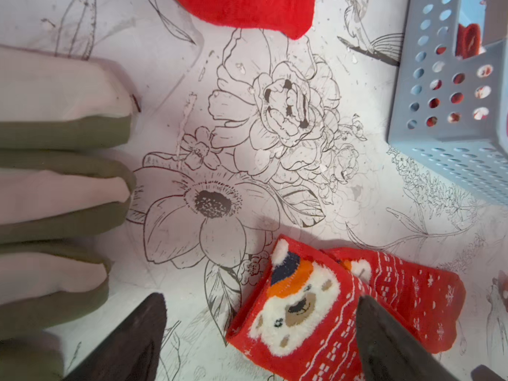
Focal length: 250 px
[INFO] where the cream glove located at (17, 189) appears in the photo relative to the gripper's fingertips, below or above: above
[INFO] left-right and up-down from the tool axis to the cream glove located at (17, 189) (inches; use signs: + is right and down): -3.7, -1.5
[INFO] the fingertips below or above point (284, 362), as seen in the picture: above
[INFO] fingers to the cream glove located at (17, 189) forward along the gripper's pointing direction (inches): 0.8
